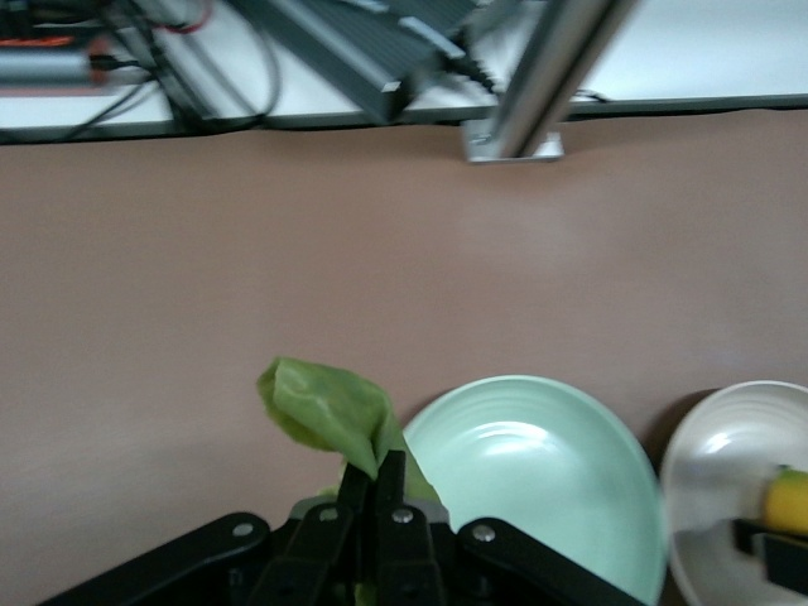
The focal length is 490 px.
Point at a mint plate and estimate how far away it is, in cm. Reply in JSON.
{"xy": [542, 486], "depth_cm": 34.5}
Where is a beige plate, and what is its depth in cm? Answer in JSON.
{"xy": [739, 461], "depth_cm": 37.4}
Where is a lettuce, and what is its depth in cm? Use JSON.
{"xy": [332, 410], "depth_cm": 15.2}
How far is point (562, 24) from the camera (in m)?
0.277
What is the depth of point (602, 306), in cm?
39.7
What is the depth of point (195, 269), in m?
0.365
